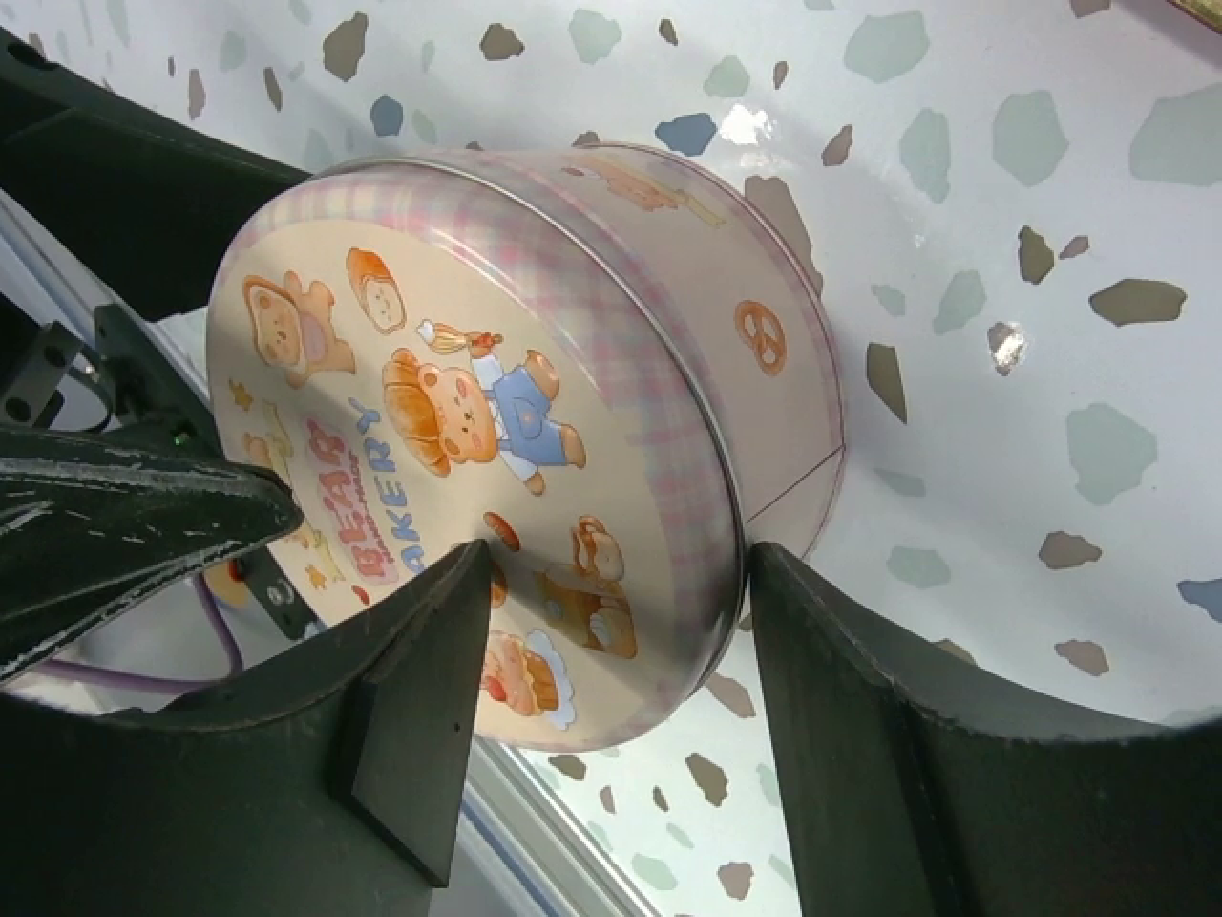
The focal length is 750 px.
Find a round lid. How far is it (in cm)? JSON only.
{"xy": [426, 358], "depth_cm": 13.3}
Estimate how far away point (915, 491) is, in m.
0.168
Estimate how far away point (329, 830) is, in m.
0.069
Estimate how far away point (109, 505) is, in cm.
12.0
